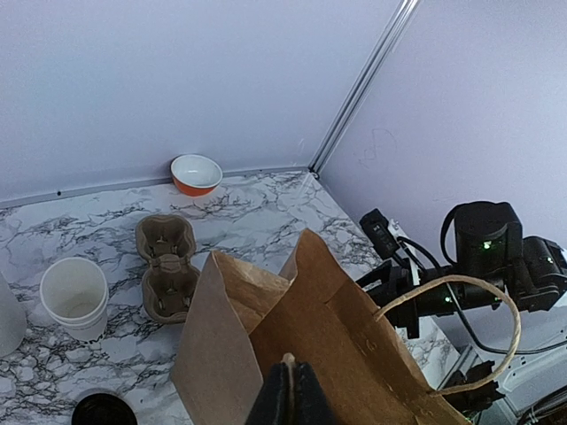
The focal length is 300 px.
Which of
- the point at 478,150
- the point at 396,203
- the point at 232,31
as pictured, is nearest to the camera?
the point at 232,31

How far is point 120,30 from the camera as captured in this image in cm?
37.9

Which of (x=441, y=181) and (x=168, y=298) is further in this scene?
(x=441, y=181)

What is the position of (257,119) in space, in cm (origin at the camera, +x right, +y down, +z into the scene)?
(-7.9, -24.5, 71.6)

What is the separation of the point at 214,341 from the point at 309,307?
8.0cm

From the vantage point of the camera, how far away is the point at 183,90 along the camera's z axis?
54.4cm

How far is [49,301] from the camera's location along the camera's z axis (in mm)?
269

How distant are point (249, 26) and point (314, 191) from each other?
0.491 meters

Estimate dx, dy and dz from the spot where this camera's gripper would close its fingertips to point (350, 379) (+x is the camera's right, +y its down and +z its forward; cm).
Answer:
(4.6, 7.0, 11.0)

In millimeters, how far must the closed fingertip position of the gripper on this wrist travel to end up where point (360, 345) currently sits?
138

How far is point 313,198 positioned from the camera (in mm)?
840

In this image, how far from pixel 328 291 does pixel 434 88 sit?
665 millimetres

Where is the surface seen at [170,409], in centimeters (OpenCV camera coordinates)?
(-16.6, 26.9, 34.0)

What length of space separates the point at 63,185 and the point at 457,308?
2.389ft

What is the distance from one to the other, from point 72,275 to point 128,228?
222 mm

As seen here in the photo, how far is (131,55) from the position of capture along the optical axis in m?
0.425

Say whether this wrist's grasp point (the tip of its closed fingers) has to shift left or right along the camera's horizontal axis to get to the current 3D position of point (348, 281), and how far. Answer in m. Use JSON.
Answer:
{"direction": "right", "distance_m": 0.044}

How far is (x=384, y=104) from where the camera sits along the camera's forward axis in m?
0.770

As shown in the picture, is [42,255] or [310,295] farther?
[42,255]

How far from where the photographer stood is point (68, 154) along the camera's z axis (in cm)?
47.8

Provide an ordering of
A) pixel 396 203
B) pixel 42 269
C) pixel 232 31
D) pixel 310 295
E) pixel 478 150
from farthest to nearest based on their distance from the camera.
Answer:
pixel 396 203 → pixel 478 150 → pixel 232 31 → pixel 42 269 → pixel 310 295

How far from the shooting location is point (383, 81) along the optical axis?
75.8cm

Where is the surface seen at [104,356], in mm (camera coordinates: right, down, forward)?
(-270, 202, 348)

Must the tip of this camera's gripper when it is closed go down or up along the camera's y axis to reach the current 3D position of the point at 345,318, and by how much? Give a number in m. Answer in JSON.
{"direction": "down", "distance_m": 0.024}

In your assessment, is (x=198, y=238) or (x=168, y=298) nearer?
(x=168, y=298)

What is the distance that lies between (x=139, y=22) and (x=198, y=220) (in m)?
0.410

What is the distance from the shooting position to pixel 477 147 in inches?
23.51
